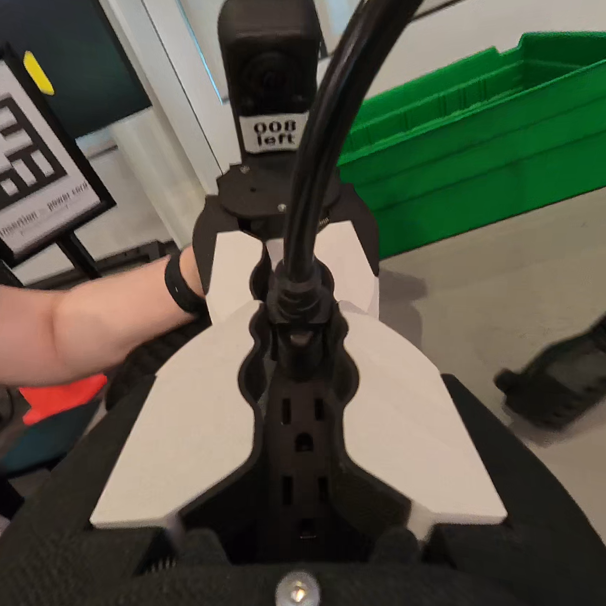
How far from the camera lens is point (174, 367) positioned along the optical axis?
0.316 feet

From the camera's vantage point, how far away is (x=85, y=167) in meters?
0.814

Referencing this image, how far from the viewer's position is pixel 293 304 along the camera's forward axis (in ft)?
0.383

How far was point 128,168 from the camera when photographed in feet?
8.712

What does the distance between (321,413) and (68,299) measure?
1.120ft

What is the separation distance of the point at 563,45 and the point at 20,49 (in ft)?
4.394

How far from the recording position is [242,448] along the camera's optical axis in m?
0.074

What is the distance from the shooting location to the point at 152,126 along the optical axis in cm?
240.7

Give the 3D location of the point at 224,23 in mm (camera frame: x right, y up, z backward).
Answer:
(-33, 117, -170)

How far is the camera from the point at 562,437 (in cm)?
18.1

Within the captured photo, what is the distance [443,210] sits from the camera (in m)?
0.343

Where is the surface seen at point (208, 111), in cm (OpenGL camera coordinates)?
(-61.5, 122.1, -257.0)

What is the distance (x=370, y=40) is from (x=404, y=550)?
0.082 m

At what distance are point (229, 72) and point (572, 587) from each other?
210 millimetres

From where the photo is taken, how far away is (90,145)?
8.549 ft

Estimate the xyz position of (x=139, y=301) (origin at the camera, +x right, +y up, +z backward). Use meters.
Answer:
(-0.153, -0.001, -0.361)
